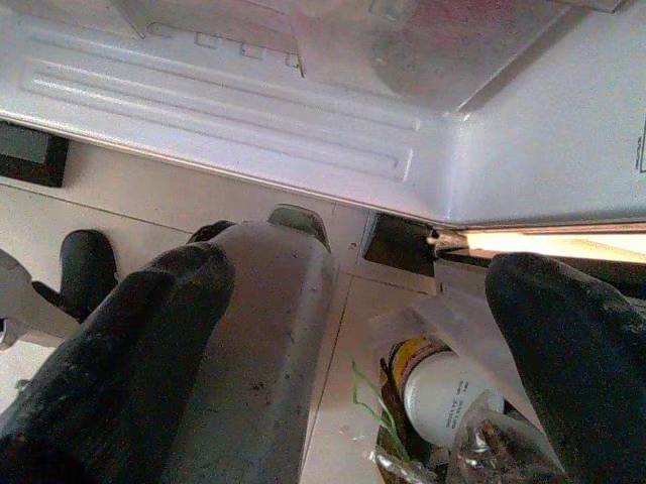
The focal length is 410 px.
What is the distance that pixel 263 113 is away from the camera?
1.179 feet

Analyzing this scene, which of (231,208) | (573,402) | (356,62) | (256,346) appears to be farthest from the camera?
(231,208)

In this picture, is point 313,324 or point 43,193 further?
point 43,193

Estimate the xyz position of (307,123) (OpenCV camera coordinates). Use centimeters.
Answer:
(-1.5, -10.0, 36.8)

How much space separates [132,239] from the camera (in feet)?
1.892

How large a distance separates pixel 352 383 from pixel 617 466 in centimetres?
56.6

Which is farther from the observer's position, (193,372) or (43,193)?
(43,193)

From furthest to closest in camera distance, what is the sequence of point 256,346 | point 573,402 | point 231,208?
point 231,208, point 256,346, point 573,402

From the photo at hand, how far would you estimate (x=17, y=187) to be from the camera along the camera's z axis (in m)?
0.569

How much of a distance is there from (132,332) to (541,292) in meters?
0.075

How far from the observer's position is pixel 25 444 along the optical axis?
53 millimetres

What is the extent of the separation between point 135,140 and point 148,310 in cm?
35.0

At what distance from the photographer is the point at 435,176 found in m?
0.378

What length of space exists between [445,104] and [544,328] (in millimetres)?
297

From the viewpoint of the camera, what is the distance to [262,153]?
0.374 m

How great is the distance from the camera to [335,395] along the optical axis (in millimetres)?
601

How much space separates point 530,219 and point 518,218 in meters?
0.017

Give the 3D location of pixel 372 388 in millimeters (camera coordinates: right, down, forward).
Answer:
(71, 223, 596)

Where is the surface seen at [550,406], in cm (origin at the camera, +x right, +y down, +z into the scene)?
(4.3, 3.3, 7.8)

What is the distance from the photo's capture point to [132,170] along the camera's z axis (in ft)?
1.873

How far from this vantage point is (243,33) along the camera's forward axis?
1.070 feet

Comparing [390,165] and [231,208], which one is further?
[231,208]

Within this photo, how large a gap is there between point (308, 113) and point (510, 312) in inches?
12.07
